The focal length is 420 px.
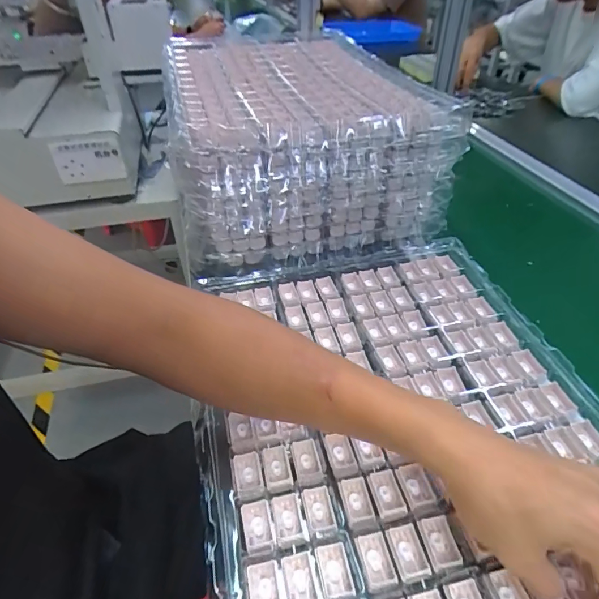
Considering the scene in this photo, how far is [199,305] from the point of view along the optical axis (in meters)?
0.308

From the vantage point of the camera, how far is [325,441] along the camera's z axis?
365 millimetres

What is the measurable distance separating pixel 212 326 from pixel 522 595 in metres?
0.281

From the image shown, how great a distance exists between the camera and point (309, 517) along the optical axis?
32.8cm

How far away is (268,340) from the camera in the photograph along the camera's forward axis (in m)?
0.299

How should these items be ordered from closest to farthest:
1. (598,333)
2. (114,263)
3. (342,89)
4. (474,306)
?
(114,263) < (474,306) < (342,89) < (598,333)

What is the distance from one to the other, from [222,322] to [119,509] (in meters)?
0.248

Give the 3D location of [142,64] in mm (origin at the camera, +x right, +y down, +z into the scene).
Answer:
(-347, -520, 928)

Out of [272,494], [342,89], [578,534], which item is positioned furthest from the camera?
[342,89]

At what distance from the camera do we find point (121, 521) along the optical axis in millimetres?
404

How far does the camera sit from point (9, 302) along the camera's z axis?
0.237 meters

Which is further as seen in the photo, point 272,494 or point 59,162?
point 59,162

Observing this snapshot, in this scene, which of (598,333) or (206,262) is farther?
(598,333)

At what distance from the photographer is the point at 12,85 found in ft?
3.278

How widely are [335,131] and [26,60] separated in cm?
97.6

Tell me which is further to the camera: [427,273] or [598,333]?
[598,333]

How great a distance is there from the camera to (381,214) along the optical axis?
1.874ft

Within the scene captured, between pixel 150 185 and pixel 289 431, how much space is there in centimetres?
76.7

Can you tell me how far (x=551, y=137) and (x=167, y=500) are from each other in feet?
3.726

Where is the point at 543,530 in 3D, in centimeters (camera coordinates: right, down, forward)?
(14.2, 13.4, 24.4)

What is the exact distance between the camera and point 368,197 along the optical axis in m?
0.551

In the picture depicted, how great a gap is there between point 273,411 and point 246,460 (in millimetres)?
77

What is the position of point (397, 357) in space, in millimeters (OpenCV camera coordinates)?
(105, 62, 448)
